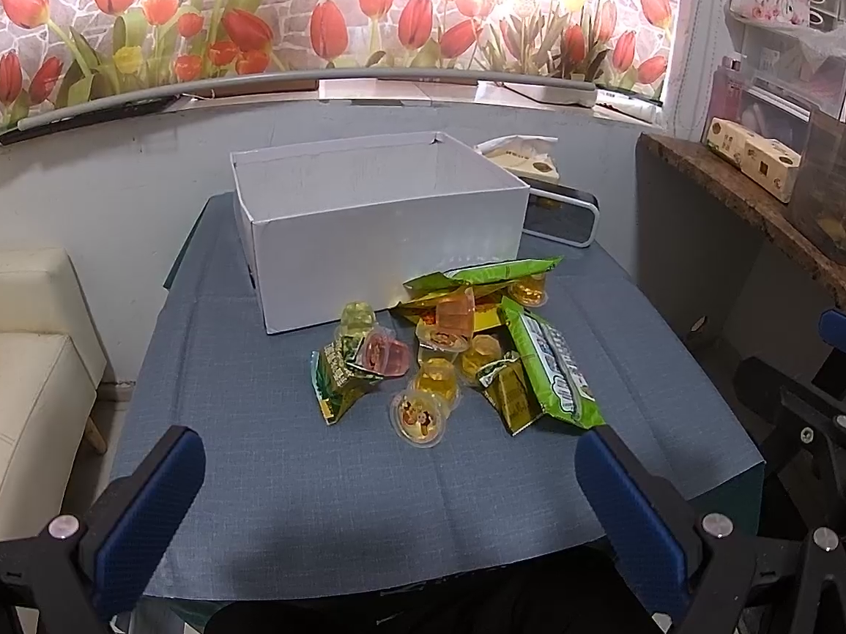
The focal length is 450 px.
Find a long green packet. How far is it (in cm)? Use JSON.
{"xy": [496, 272], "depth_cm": 41.0}
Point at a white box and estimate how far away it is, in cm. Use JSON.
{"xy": [342, 219], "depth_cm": 38.2}
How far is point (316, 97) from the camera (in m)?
0.718
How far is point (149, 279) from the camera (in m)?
0.845
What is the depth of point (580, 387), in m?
0.357
